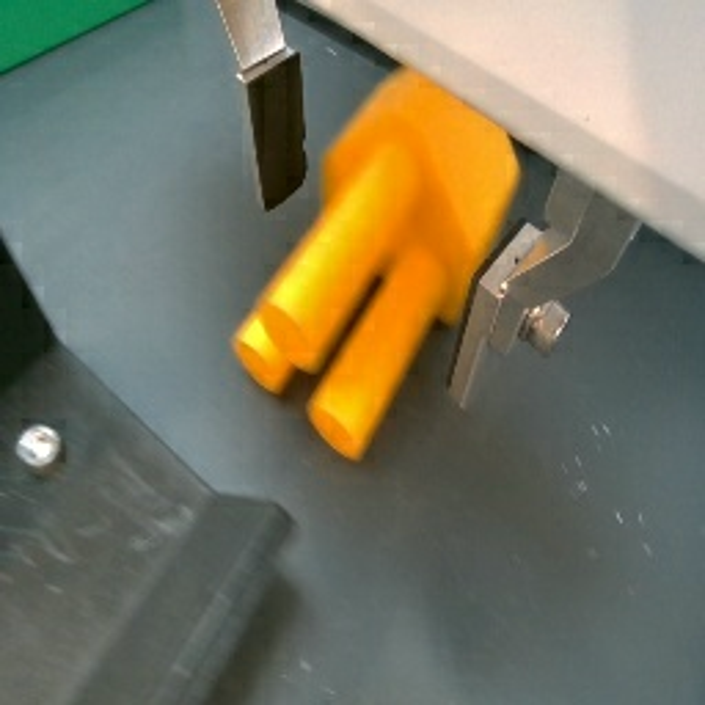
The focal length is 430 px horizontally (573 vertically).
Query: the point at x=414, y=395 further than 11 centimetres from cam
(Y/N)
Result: Y.
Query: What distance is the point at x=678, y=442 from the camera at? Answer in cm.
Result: 15.5 centimetres.
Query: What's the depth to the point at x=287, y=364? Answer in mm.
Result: 142 millimetres.
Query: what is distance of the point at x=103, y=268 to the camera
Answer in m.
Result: 0.169 metres.
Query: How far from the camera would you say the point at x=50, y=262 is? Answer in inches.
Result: 6.6 inches.
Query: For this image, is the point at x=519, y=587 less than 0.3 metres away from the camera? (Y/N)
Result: Y.
